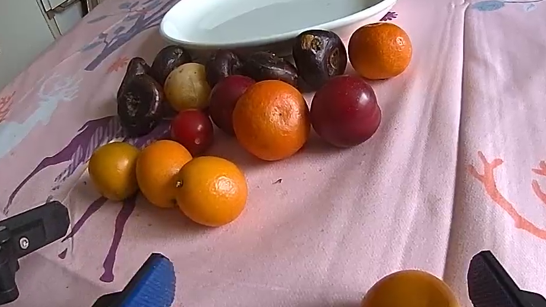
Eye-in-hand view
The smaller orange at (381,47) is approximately 1.8 inches in width.
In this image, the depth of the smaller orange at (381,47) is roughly 9.5 inches.
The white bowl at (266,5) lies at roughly 15.9 inches from the camera.
